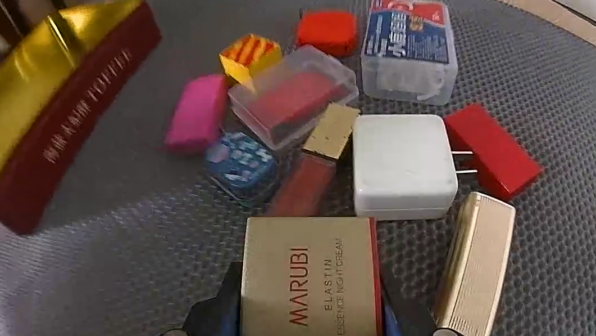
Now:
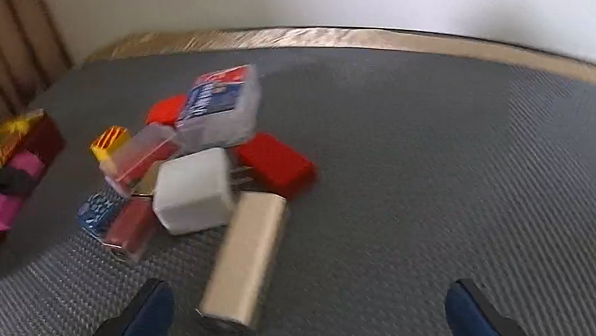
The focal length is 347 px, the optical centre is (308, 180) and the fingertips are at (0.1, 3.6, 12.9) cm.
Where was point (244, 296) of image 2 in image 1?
[485, 334]
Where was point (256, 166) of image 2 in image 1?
[476, 153]
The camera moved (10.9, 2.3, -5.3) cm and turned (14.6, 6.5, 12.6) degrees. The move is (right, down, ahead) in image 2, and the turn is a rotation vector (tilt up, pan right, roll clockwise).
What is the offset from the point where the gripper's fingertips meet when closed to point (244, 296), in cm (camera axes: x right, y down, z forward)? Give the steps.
Match in image 1: (485, 334)
Lens distortion: too large to triangulate
Depth by eye ≈ 17.0 cm
Right of the camera ≈ -3.3 cm
Down from the camera ≈ 6.0 cm
Offset = (right, down, depth) − fingertips = (-3.3, 6.0, 17.0) − (0.1, 3.6, 12.9) = (-3.4, 2.4, 4.1) cm
Would closing now pinch that exact spot? no
